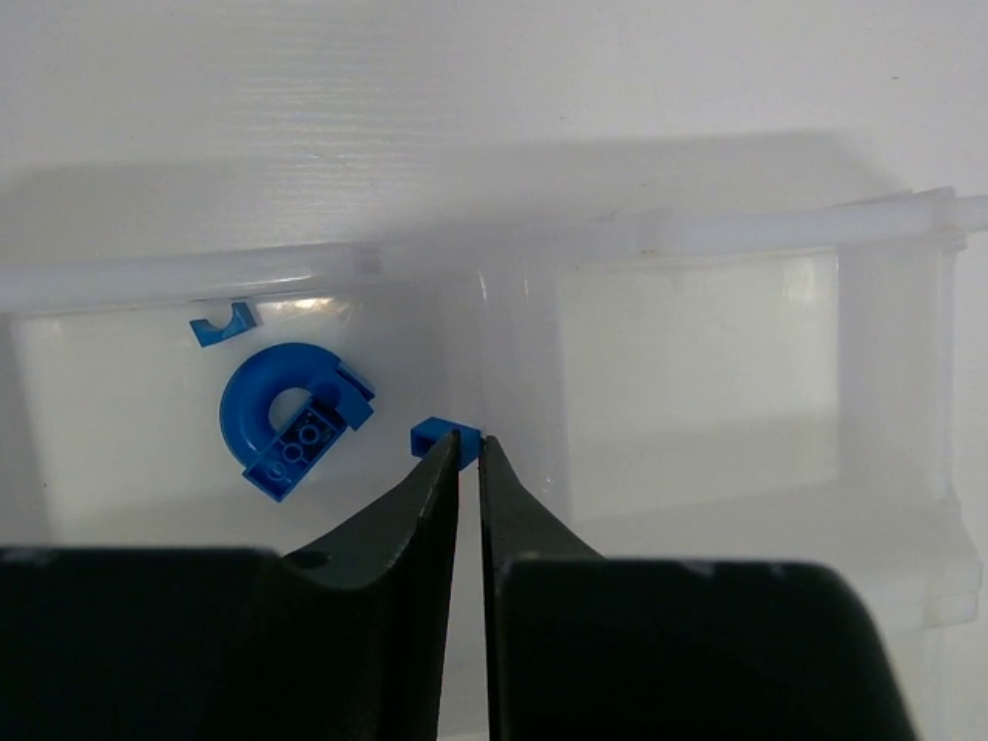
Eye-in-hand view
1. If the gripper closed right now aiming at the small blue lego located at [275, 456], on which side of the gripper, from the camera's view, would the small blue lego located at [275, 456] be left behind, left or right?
left
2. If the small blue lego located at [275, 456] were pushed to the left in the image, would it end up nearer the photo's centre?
no
